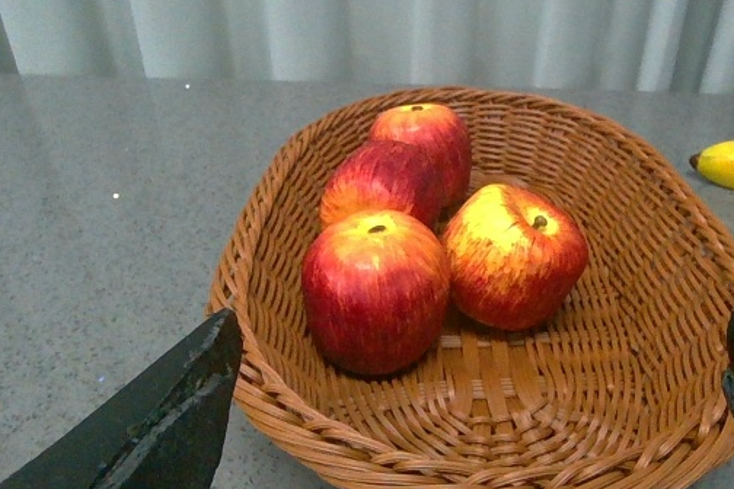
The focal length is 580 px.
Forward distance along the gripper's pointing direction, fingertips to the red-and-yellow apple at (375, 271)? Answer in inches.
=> about 4.4 in
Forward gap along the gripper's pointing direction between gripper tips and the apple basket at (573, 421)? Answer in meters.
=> about 0.086 m
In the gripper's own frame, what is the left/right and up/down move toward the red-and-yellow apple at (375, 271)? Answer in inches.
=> left: 1.1 in, then down: 3.0 in
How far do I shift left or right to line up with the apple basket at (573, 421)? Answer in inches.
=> right: 2.2 in
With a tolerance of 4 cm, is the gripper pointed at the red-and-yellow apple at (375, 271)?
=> no
